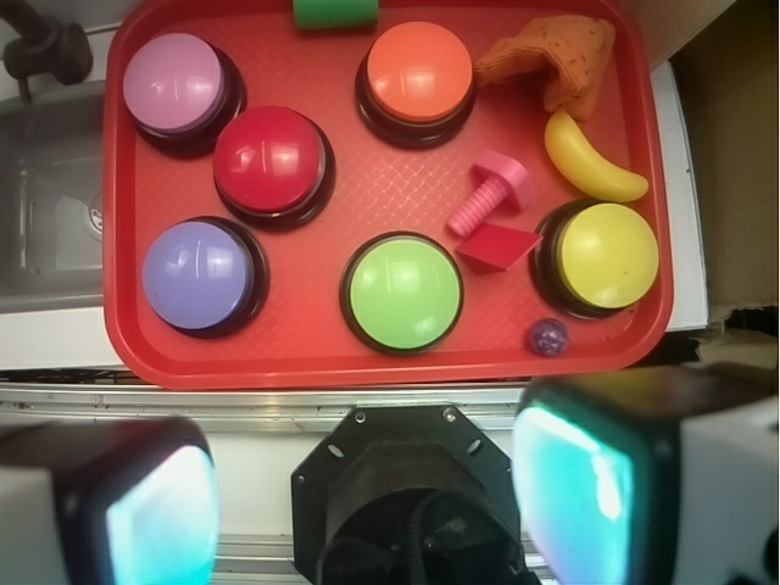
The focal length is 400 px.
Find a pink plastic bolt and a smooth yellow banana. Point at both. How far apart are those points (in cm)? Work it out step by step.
Pink plastic bolt: pixel (488, 193), depth ≈ 27.2 cm
Smooth yellow banana: pixel (591, 159), depth ≈ 27.6 cm
Difference in the image plane ≈ 8.1 cm
Depth difference = 27.6 − 27.2 = 0.4 cm
Total distance = √(difference in the image plane² + depth difference²) = √(8.1² + 0.4²) = 8.1 cm
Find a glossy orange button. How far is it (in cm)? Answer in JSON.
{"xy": [418, 79], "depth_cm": 26.2}
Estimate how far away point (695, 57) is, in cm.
30.6
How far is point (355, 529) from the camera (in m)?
0.193
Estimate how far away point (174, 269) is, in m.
0.248
